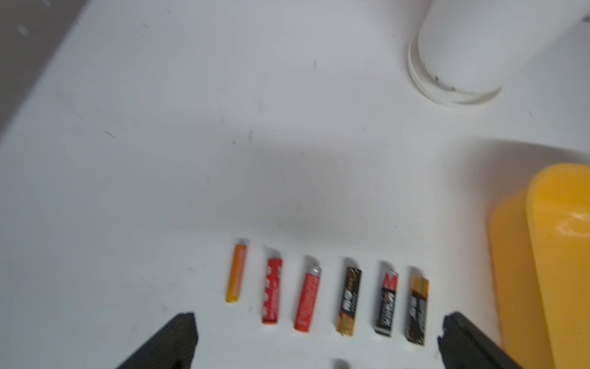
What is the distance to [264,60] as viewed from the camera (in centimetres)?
32.5

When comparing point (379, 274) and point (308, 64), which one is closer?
point (379, 274)

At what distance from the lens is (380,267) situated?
23.8 cm

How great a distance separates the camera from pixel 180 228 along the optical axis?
0.259 metres

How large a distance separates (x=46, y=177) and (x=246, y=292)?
0.733 feet

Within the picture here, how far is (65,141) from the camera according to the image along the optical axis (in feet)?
0.967

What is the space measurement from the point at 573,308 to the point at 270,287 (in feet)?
0.886

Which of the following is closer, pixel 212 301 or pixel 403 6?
pixel 212 301

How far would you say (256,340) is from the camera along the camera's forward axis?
0.738 ft

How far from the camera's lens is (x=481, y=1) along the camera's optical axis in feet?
0.657

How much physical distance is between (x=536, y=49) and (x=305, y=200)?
9.69 inches

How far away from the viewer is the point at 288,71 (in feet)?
1.044

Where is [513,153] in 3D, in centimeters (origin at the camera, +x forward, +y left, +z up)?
(27.1, -24.4, 3.3)

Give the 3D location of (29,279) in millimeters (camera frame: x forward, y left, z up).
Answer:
(250, 223, -75)

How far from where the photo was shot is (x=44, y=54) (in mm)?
379

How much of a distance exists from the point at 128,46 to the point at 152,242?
23.4 centimetres

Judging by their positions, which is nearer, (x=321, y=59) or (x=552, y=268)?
(x=552, y=268)

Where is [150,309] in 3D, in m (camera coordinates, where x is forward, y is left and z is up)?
(0.237, 0.119, -0.097)

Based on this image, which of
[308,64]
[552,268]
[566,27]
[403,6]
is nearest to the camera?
[566,27]

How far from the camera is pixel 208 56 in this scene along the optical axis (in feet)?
1.079

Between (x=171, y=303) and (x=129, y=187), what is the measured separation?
114 millimetres

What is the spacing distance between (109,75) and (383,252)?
0.354 metres

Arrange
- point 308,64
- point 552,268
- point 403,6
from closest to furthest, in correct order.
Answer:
point 552,268 < point 308,64 < point 403,6
